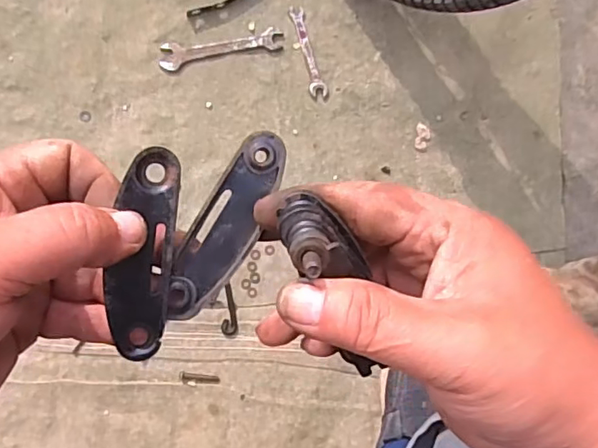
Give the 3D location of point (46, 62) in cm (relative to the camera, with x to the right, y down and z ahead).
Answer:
(-29.2, -18.6, 65.4)

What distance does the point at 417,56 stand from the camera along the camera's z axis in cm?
74.7

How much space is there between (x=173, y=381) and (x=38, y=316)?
0.44m

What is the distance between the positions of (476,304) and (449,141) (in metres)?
0.58

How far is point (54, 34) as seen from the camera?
65.7cm

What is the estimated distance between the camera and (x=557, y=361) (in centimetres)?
18.4

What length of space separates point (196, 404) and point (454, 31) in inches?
22.52

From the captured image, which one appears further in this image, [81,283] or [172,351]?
[172,351]

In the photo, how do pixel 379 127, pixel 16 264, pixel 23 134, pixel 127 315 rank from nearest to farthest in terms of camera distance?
pixel 16 264 → pixel 127 315 → pixel 23 134 → pixel 379 127

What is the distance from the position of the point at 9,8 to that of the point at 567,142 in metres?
0.71

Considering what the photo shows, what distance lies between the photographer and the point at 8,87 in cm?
63.9

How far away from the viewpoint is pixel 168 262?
0.23 meters

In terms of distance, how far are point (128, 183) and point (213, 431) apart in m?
0.51

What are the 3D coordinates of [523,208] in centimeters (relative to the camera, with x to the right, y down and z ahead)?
(29.1, -1.9, 75.8)

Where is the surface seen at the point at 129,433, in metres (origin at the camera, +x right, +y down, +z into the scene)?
(-0.194, 0.239, 0.642)

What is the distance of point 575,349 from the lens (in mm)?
189

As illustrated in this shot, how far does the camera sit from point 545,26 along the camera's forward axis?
0.79m

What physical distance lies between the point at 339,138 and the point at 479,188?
0.642ft

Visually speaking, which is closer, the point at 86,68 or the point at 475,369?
the point at 475,369

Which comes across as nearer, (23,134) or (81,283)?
(81,283)

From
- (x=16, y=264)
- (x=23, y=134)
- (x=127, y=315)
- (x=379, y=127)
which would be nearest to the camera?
(x=16, y=264)

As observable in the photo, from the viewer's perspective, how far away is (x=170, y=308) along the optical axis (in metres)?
0.23

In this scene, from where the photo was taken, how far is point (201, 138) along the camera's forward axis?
26.87 inches
